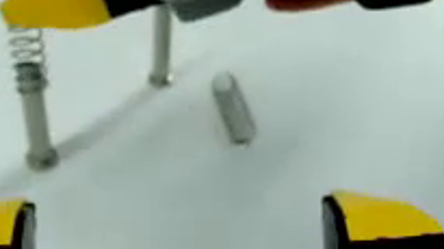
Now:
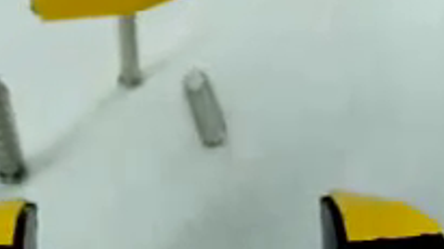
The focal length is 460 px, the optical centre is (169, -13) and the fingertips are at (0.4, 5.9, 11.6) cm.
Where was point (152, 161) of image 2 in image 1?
[177, 157]
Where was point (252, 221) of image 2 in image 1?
[272, 219]
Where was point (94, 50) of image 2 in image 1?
[124, 49]
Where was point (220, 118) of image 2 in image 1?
[249, 117]
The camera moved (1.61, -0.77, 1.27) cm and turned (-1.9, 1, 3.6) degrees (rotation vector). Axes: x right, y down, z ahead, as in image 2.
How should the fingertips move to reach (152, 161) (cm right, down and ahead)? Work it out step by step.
Match in image 1: (177, 157)
Lens distortion: too large to triangulate
Depth ≈ 22.3 cm
Right of the camera ≈ -0.9 cm
Down from the camera ≈ 8.9 cm
From the fingertips = (right, down, depth) − fingertips = (-0.9, 8.9, 22.3) − (0.4, 5.9, 11.6) = (-1.3, 3.0, 10.7) cm
Would closing now pinch that exact spot? no
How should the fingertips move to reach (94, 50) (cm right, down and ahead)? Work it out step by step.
Match in image 1: (124, 49)
Lens distortion: small
With the camera's turn undone = (124, 49) rotated by (1.9, -1, -3.6) degrees = (120, 37)
Disparity in x = 120 − 94 = 26 px
Pixels from centre = 120 − 169 = -49 px
Depth = (focal length × move right − pixels from centre × move ahead) ÷ disparity = (460 × 1.61 − (-49) × 1.27) ÷ 26 = (740.6 − (-62.23)) ÷ 26 = 802.83 ÷ 26 = 30.9 cm
Right of the camera ≈ -5.1 cm
Down from the camera ≈ 4.4 cm
From the fingertips = (right, down, depth) − fingertips = (-5.1, 4.4, 30.9) − (0.4, 5.9, 11.6) = (-5.5, -1.5, 19.3) cm
Would closing now pinch that exact spot? no
